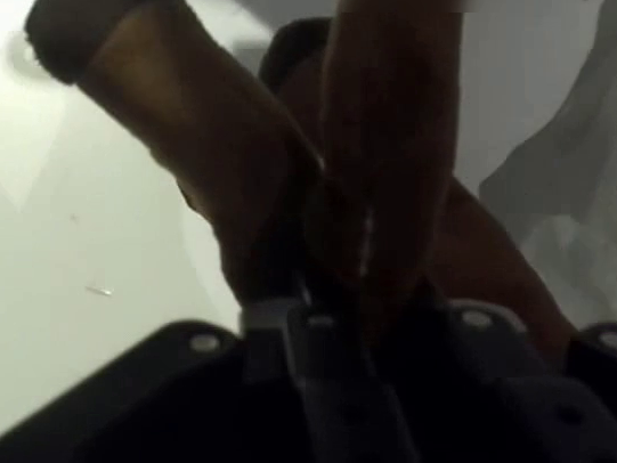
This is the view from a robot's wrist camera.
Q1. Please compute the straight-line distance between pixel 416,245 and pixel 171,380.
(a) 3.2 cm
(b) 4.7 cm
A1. b

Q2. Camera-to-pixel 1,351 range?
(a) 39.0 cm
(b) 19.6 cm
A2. a

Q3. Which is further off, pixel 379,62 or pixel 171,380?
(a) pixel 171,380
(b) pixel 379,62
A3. b

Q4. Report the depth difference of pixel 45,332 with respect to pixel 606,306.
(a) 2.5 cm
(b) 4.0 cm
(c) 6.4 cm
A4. c

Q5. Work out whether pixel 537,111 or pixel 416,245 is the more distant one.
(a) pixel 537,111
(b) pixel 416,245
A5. a

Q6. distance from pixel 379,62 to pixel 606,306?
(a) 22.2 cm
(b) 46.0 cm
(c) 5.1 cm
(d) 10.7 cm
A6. a

